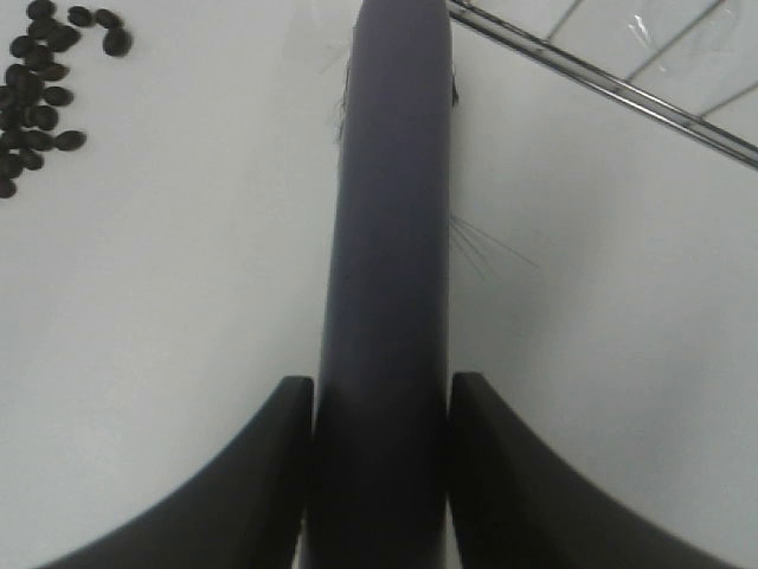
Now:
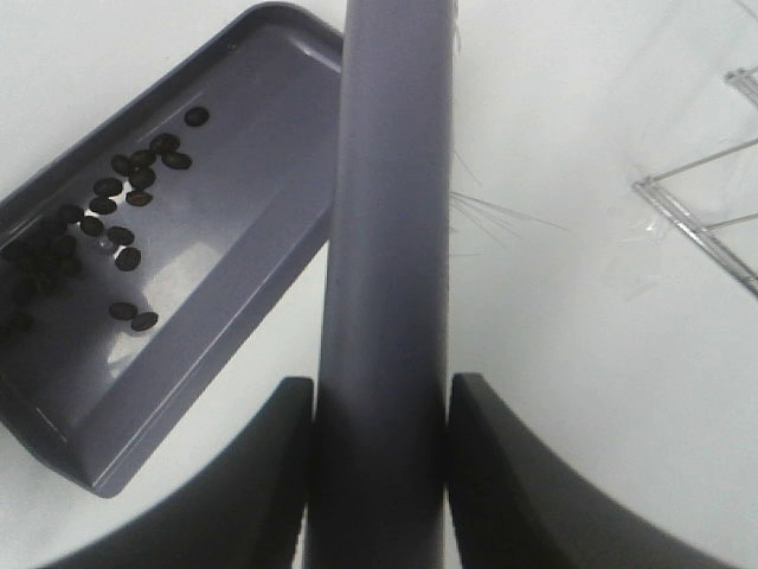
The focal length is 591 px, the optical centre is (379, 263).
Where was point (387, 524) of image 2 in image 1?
moved
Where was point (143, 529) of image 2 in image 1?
on the gripper
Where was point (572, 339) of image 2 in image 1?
[254, 126]
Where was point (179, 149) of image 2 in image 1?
out of view
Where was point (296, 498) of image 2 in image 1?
on the gripper
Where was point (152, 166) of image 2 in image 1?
out of view
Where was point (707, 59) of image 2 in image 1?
out of view
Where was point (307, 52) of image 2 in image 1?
out of view
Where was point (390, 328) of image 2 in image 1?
moved
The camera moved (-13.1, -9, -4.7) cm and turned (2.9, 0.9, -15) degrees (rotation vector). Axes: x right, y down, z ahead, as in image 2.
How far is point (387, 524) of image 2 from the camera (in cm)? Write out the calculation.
Same point in image 1: it moved, so can't triangulate
Depth by eye ≈ 9.8 cm
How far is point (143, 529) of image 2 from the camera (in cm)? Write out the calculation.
Same point in image 1: it moves with the camera, so can't triangulate
Depth by eye ≈ 6.7 cm
